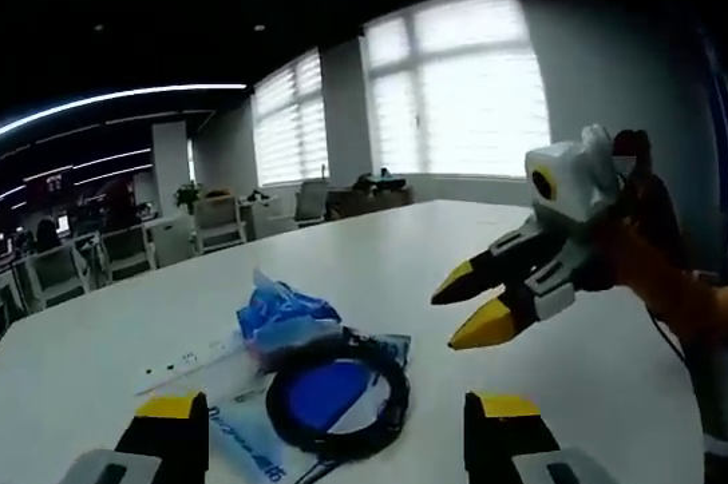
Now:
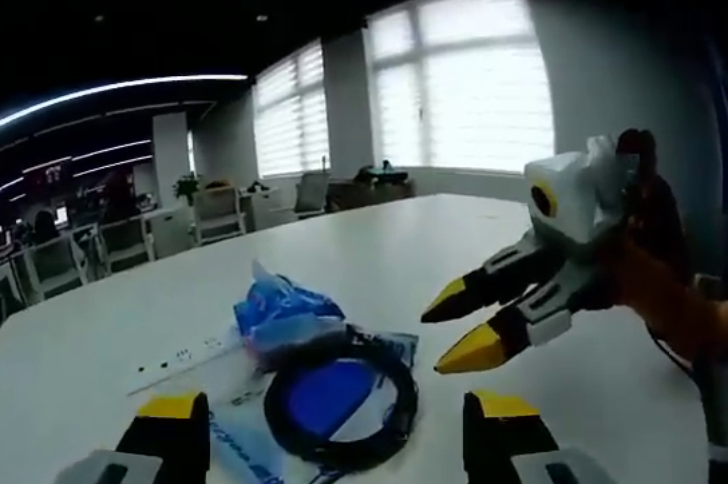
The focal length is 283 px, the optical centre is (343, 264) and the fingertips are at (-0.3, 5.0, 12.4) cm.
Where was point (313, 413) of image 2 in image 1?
[312, 409]
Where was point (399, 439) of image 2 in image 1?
[391, 430]
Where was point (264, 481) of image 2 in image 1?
[265, 470]
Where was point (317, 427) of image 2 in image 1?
[315, 421]
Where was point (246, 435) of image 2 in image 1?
[249, 428]
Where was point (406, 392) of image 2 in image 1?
[398, 388]
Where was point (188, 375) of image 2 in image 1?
[192, 376]
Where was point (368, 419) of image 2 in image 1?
[363, 413]
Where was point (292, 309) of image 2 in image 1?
[291, 312]
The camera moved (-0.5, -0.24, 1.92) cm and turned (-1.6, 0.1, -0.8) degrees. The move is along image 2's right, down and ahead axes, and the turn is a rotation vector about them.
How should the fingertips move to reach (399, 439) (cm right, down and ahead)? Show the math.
Same point in image 1: (391, 430)
Lens distortion: too large to triangulate
Depth: about 17.2 cm
Right of the camera: about 4.0 cm
Down from the camera: about 12.5 cm
Offset = (right, down, depth) - fingertips = (4.0, 12.5, 17.2) - (-0.3, 5.0, 12.4) = (4.3, 7.5, 4.8) cm
Between the fingers? no
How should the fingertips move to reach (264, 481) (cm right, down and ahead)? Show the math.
Same point in image 1: (265, 470)
Lens distortion: too large to triangulate
Depth: about 14.4 cm
Right of the camera: about -5.3 cm
Down from the camera: about 14.7 cm
Offset = (right, down, depth) - fingertips = (-5.3, 14.7, 14.4) - (-0.3, 5.0, 12.4) = (-5.0, 9.7, 2.0) cm
Between the fingers? no
